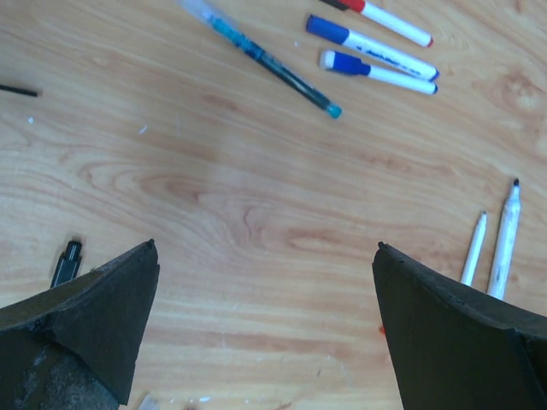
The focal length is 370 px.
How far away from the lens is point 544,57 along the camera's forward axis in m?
0.36

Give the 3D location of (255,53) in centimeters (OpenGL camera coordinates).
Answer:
(-1.2, 10.3, -25.2)

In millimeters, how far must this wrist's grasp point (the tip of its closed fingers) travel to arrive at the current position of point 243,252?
140

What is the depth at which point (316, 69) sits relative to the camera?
279 mm

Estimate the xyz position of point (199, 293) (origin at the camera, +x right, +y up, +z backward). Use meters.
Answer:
(-0.056, -0.068, -0.281)

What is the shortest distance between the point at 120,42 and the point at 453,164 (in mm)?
295

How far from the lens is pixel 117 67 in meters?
0.23

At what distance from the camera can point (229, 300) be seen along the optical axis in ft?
0.95

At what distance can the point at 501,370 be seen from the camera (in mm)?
69

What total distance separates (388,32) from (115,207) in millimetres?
246

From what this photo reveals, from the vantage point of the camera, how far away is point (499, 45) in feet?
1.11

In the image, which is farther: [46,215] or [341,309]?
[341,309]

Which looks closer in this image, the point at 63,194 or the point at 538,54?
the point at 63,194

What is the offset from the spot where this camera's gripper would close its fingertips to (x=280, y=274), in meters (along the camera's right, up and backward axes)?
(0.009, -0.038, -0.154)

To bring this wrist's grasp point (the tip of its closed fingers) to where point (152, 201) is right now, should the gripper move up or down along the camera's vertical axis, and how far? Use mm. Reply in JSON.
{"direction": "up", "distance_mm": 21}

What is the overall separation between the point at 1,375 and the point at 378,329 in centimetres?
34.0

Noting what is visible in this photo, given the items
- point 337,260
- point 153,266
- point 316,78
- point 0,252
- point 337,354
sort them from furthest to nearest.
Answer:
1. point 337,354
2. point 337,260
3. point 316,78
4. point 0,252
5. point 153,266

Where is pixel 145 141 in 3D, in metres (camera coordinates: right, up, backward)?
(-0.085, 0.042, -0.245)

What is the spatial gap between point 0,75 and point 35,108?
24mm

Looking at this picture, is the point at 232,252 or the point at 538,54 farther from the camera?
the point at 538,54

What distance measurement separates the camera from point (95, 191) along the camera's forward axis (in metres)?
0.24

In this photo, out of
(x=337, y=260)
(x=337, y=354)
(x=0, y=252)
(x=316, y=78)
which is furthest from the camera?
(x=337, y=354)

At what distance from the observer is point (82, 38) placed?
22.1cm

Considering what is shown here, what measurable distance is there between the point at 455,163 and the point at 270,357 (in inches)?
9.60

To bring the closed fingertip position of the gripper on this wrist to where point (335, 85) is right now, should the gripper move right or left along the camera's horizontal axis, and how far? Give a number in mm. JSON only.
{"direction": "right", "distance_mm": 51}

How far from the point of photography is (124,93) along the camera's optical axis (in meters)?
0.23

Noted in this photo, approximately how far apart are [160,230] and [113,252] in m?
0.04
